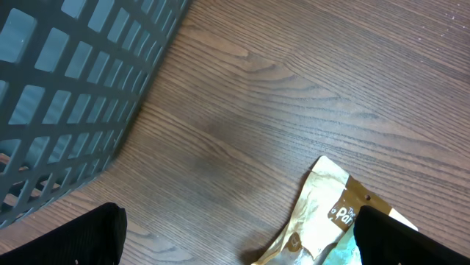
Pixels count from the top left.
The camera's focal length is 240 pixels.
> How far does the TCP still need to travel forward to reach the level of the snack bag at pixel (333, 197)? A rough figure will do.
Roughly 0.16 m
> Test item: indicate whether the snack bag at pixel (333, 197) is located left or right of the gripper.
Right
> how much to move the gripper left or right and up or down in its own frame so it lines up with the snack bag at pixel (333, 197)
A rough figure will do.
Right: 0.12 m, down: 0.13 m
